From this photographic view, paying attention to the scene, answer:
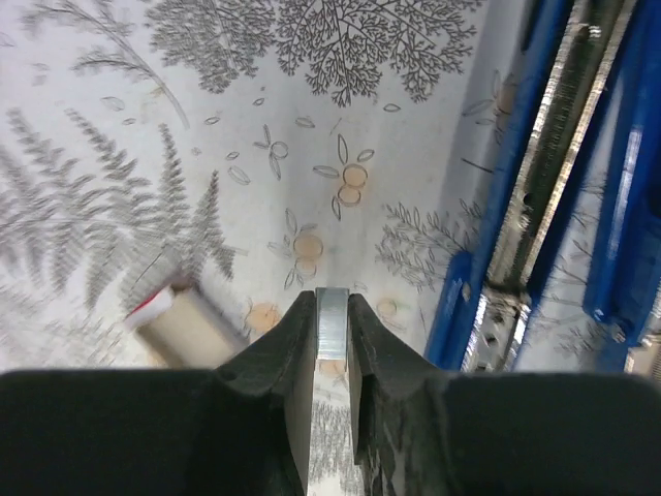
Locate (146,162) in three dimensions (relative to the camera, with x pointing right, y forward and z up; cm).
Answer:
(-8.1, 17.2, 3.9)

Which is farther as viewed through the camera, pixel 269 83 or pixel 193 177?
pixel 193 177

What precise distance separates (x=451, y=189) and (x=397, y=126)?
0.031 m

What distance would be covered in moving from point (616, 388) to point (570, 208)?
0.107 metres

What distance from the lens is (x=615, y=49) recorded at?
0.345ft

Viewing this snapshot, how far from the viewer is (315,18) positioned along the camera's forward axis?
140 mm

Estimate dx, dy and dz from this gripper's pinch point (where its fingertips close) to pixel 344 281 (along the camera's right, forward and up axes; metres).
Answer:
(0.005, 0.026, 0.006)

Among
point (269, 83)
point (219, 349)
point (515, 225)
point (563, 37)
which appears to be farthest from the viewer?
point (219, 349)

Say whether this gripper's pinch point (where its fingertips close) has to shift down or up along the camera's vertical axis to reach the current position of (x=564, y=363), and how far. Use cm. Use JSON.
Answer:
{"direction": "down", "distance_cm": 2.8}

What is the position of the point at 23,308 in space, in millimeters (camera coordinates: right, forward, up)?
(-170, 219, -31)

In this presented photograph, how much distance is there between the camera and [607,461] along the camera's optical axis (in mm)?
30

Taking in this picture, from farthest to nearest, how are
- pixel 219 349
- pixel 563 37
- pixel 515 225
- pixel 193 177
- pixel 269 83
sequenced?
pixel 219 349
pixel 193 177
pixel 269 83
pixel 515 225
pixel 563 37

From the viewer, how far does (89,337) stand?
0.217 meters

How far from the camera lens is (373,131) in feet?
0.492

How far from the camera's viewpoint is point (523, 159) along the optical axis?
121 mm

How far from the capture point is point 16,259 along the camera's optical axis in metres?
0.207

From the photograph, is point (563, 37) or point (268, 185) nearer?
point (563, 37)

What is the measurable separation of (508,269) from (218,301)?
0.128 m

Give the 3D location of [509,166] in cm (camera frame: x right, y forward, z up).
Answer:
(5.4, 12.3, 2.6)

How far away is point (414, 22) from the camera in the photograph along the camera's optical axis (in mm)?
134

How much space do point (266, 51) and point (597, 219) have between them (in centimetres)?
13.5

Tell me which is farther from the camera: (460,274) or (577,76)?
(460,274)

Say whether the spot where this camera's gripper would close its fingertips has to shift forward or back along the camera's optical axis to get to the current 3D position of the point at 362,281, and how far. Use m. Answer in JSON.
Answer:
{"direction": "forward", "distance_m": 0.024}

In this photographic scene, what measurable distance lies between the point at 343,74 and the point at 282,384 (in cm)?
11.6

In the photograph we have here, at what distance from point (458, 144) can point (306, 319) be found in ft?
0.279

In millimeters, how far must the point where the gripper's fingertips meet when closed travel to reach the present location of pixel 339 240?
31

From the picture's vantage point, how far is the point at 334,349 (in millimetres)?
158
